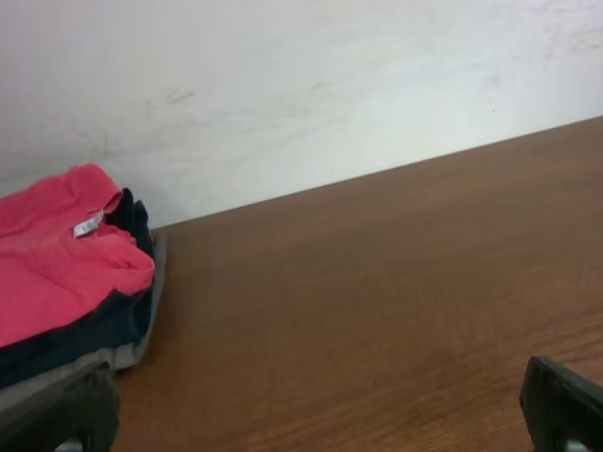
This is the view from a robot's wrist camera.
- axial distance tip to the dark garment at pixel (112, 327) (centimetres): 21
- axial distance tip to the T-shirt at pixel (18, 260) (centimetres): 25
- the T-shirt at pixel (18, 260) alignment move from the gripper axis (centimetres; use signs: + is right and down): (-27, 11)
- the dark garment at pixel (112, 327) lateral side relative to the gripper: left
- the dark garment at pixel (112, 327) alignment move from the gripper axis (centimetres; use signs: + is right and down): (-18, 15)
